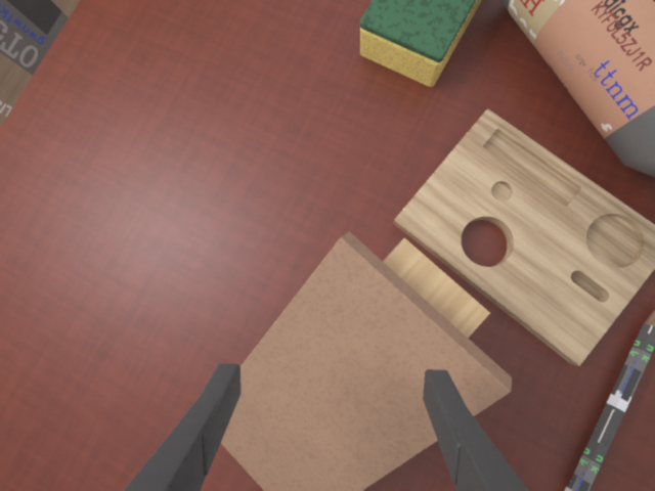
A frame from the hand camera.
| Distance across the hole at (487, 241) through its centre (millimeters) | 32 millimeters |
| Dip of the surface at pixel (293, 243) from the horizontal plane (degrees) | 0° |
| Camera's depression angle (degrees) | 80° |
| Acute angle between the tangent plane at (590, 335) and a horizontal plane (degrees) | 0° |
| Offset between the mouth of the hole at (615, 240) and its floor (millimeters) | 5 millimeters |
